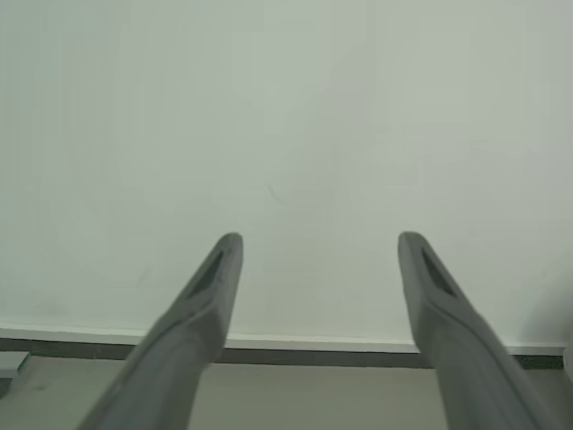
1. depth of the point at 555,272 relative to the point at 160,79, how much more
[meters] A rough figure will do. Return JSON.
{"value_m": 0.11}
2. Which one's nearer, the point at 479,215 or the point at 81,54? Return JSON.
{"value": "point at 81,54"}
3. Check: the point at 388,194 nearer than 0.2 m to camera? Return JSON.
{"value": false}
